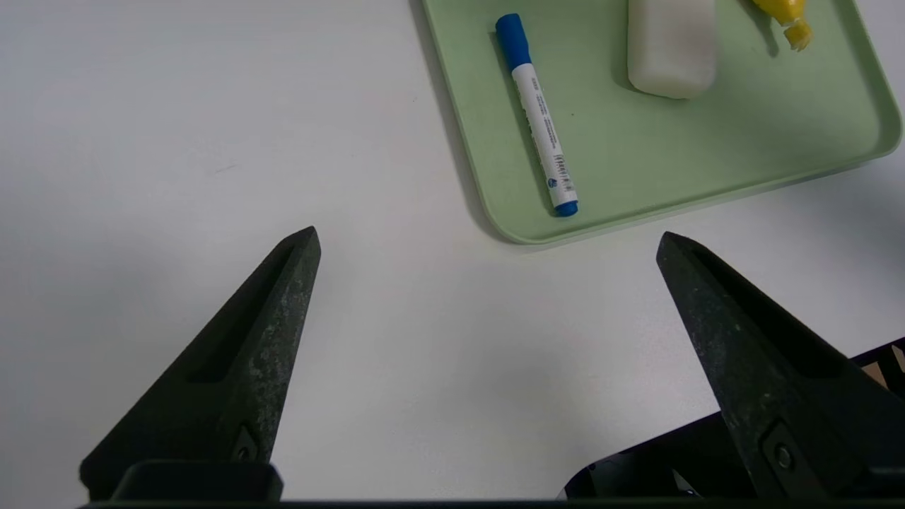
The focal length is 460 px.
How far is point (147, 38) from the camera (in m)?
0.276
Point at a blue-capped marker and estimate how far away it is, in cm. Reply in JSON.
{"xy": [538, 117], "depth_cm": 30.4}
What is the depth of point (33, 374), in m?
0.235
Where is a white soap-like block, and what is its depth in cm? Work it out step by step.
Location: (670, 47)
Edge pixels: (627, 49), (717, 49)
Apparent size = 717 - 627 = 90 px
Physical size ~ 6.6 cm
Depth = focal length * physical size / apparent size = 460 * 6.6 / 90 = 33.7 cm
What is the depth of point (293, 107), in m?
0.287
